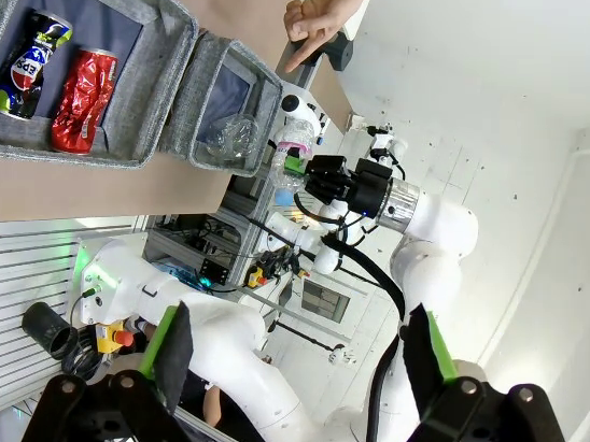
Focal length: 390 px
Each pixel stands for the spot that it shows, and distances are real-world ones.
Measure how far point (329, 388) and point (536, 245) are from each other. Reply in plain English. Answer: The estimated distance from point (536, 245) to point (329, 388) is 238.9 centimetres.
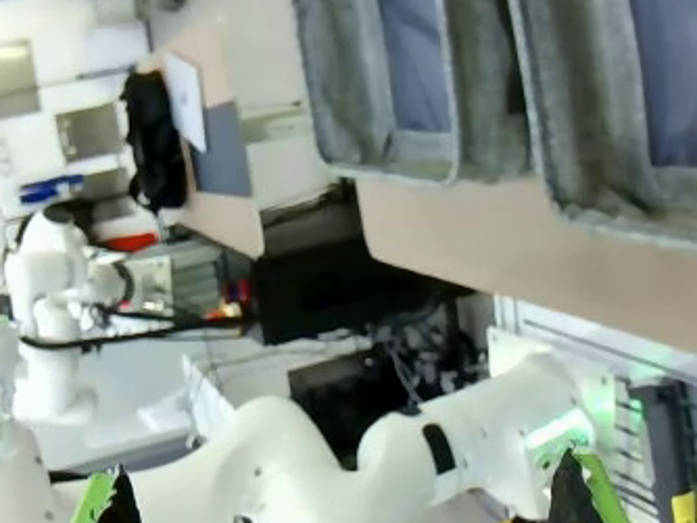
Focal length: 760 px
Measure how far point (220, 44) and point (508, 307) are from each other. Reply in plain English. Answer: The estimated distance from point (508, 307) to point (220, 44) is 113.7 centimetres.
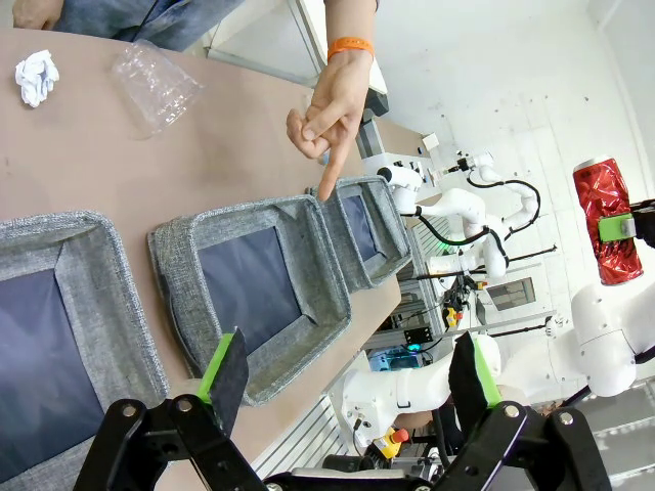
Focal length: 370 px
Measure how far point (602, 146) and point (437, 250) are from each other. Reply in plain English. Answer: The estimated distance from point (437, 250) to point (602, 146) is 221.8 centimetres.
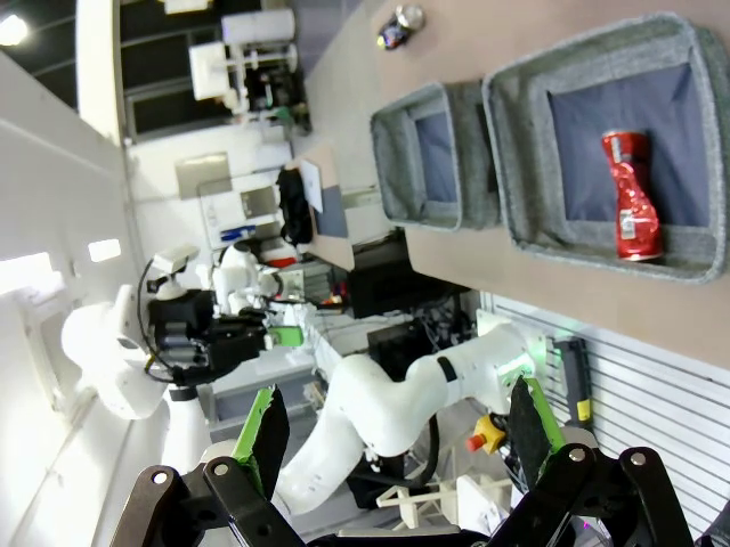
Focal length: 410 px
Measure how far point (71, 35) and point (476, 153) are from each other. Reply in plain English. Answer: The estimated distance from point (476, 153) to point (71, 35) is 639.9 centimetres.
